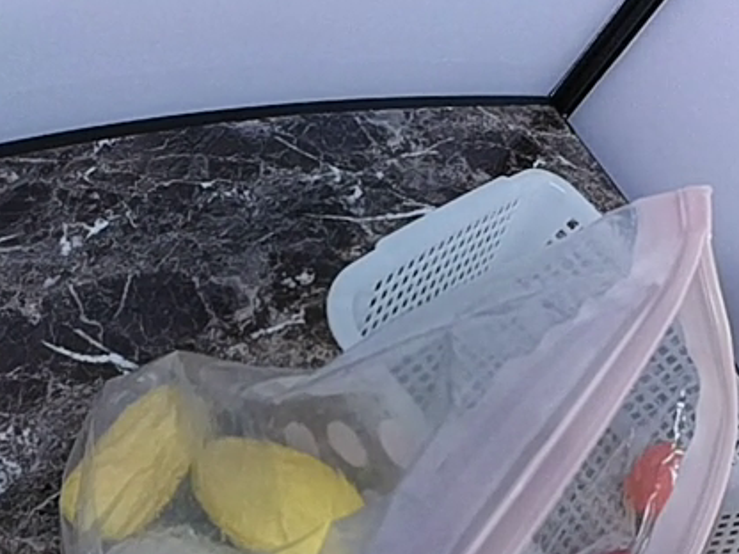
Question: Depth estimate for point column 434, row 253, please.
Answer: Point column 434, row 253 is at a depth of 39.1cm.

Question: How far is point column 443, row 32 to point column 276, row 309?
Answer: As the crow flies, point column 443, row 32 to point column 276, row 309 is 36.1cm.

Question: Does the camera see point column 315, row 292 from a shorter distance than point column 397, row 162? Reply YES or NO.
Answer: YES

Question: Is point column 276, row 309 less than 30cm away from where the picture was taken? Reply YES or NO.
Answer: NO

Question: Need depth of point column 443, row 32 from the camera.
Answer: Measured from the camera, point column 443, row 32 is 60.5cm away.

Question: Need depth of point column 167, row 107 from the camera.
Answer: The image puts point column 167, row 107 at a depth of 51.3cm.

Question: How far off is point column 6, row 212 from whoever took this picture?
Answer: Point column 6, row 212 sits 38.6cm from the camera.

